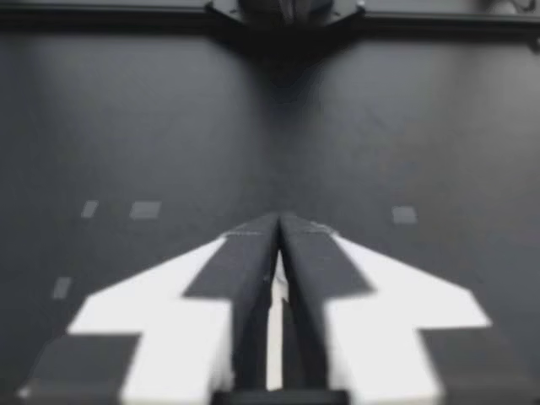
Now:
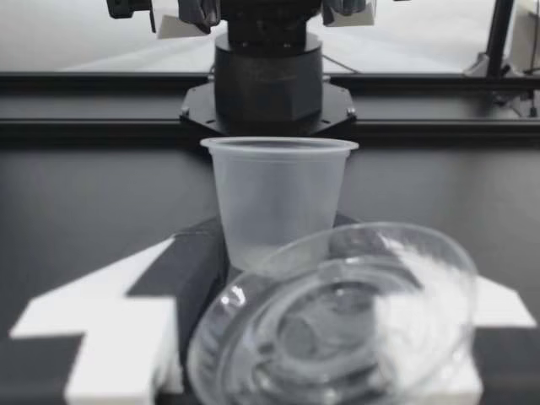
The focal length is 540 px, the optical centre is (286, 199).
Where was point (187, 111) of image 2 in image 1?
[211, 1]
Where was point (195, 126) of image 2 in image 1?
[219, 16]
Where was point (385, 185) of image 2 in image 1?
[386, 75]
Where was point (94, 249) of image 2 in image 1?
[143, 127]
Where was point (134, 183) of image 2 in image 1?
[169, 69]
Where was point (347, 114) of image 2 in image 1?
[356, 6]
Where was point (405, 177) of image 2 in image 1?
[405, 69]
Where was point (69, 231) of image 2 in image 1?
[120, 111]
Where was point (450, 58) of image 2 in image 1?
out of view
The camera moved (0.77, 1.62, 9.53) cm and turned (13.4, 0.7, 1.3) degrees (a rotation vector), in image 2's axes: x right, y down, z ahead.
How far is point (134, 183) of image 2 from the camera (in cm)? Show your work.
In image 1: (169, 69)
Lens distortion: small
Corrected for the turn = (169, 69) rotated by (-13.4, -0.7, -1.3) degrees = (164, 200)
Shift in x = 164 - 134 = 30 px
Pixels from centre = 164 - 286 = -122 px
Depth = (focal length * move right - pixels from centre * move ahead) / shift = (540 * 0.77 - (-122) * 9.53) / 30 = (415.8 - (-1162.66)) / 30 = 1578.46 / 30 = 52.6 cm
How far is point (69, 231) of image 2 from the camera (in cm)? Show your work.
In image 1: (120, 111)
Lens distortion: small
Corrected for the turn = (120, 111) rotated by (-13.4, -0.7, -1.3) degrees = (114, 242)
Shift in x = 114 - 69 = 45 px
Pixels from centre = 114 - 286 = -172 px
Depth = (focal length * move right - pixels from centre * move ahead) / shift = (540 * 0.77 - (-172) * 9.53) / 45 = (415.8 - (-1639.16)) / 45 = 2054.96 / 45 = 45.7 cm
